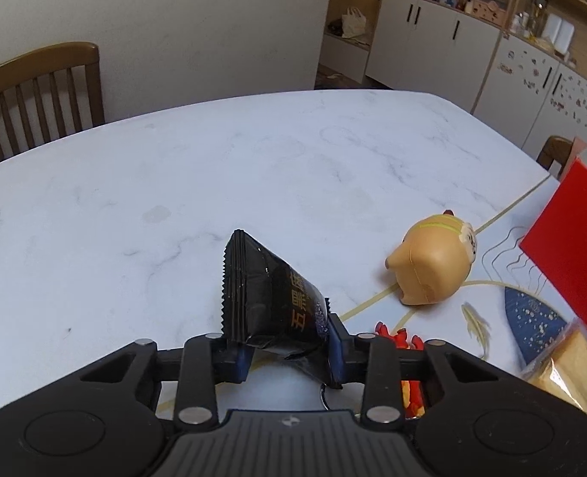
What's nearer the camera in this picture, the point at (451, 136) or the point at (160, 269)? Answer in a sentence.
Answer:
Between the point at (451, 136) and the point at (160, 269), the lens is nearest to the point at (160, 269).
Straight-line distance, the point at (209, 475) to the point at (160, 269) in centimeters? Answer in a sentence.
Answer:
As the crow flies, the point at (209, 475) to the point at (160, 269) is 15.3 centimetres.
What distance separates the point at (429, 213) from the camera in centimeters? Answer in a sentence.
Answer:
From the lens, the point at (429, 213) is about 25.3 centimetres away.
More than 40 centimetres between the camera and the point at (71, 16)?
Answer:
yes
